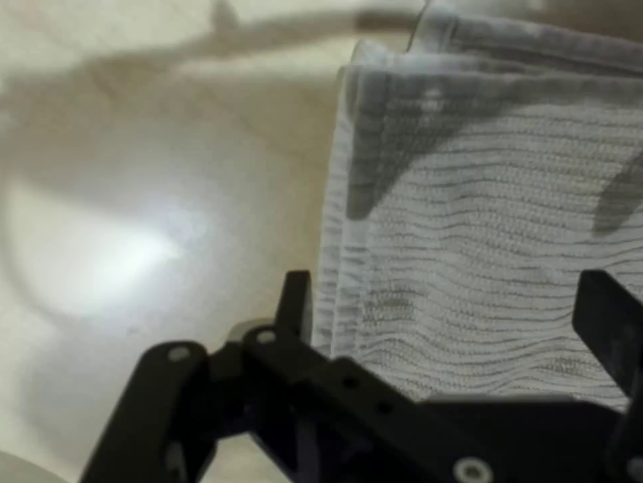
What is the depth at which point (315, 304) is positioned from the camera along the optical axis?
208 mm

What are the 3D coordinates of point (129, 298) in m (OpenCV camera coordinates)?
(-0.084, 0.025, 0.222)

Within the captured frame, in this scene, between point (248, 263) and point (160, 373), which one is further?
point (248, 263)

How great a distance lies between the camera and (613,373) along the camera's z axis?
0.133 m

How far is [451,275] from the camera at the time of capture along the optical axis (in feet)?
0.643

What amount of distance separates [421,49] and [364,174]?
4.6 centimetres

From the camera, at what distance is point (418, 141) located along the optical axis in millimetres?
169

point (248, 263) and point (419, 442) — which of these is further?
point (248, 263)

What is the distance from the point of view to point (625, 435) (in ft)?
0.238

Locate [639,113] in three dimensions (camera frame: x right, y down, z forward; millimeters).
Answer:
(110, -44, 163)

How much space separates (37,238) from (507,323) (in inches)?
7.79

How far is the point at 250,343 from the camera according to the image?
0.373ft

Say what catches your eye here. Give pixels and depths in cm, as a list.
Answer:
- stacked hems [352,289]: 20.0 cm
- towel [492,255]: 19.0 cm

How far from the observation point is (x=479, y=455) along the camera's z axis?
0.070 meters

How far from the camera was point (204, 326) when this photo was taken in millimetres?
228

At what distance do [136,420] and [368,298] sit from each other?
0.124m

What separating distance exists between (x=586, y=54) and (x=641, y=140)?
37 millimetres

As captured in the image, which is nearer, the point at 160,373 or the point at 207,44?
the point at 160,373
